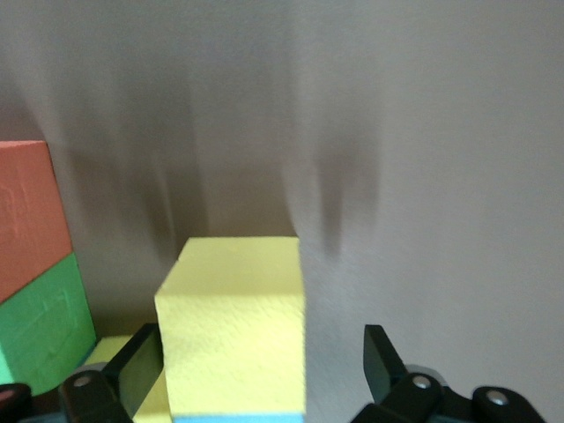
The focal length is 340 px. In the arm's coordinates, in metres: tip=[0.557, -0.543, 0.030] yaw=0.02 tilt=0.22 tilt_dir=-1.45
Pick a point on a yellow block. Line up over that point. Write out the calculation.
Yellow block: at (233, 326)
Where the gripper would land: (263, 344)
Offset right in the picture ≈ -0.009 m
Offset up in the picture ≈ 0.027 m
Picture right, in the arm's axes = (cos(yaw), sin(yaw)) = (cos(0.02), sin(0.02)) = (1.000, 0.020)
Picture up, in the arm's axes = (-sin(yaw), cos(yaw)) = (-0.020, 1.000)
Move = offset right * picture right + offset up * picture up = -0.009 * (1.000, 0.020) + 0.027 * (-0.020, 1.000) = (-0.010, 0.027) m
Goal = tip + move = (0.557, -0.543) + (-0.010, 0.027) = (0.547, -0.516) m
Distance to move = sqrt((-0.010)^2 + 0.027^2) = 0.029 m
Lined up before the move (within 0.02 m)? 0.029 >= 0.02, so no
